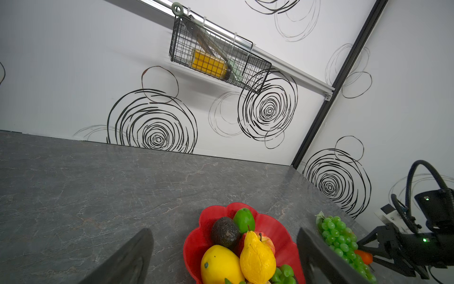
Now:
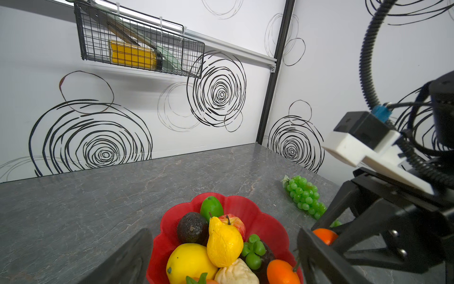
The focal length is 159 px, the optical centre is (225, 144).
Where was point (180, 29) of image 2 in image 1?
[249, 45]
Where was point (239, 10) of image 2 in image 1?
[308, 35]
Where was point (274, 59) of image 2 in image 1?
[332, 88]
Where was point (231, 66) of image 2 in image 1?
[286, 86]
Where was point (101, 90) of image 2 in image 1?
[170, 85]
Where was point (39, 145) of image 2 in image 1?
[114, 118]
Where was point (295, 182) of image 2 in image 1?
[332, 222]
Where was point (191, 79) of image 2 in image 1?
[246, 91]
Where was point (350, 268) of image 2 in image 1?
on the gripper
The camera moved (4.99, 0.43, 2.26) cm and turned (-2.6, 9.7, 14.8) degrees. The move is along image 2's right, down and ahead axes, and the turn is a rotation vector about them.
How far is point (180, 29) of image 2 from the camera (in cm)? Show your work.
Match in image 1: (249, 45)
Lens distortion: small, but non-square pixels can throw off triangulation
Depth by eye ≈ 51.9 cm
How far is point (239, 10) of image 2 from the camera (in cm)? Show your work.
Match in image 1: (308, 35)
Lens distortion: small, but non-square pixels can throw off triangulation
Depth by eye ≈ 64.9 cm
